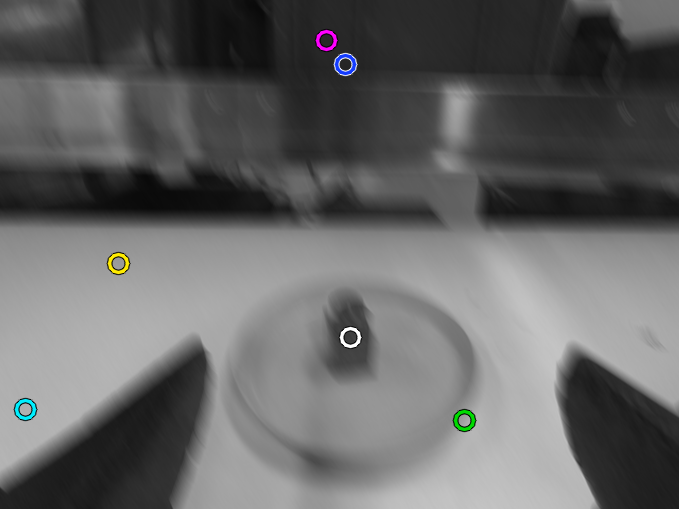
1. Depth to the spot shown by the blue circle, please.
It's roughly 0.457 metres from the lens.
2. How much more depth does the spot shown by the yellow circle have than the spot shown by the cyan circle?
Around 0.167 metres deeper.
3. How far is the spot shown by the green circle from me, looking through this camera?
It's about 0.293 metres away.
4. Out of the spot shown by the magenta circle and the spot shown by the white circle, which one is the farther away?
The spot shown by the magenta circle, by depth.
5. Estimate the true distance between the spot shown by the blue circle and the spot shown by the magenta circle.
The distance is about 0.030 metres.
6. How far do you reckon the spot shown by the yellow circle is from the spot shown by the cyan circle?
Just about 0.198 metres.
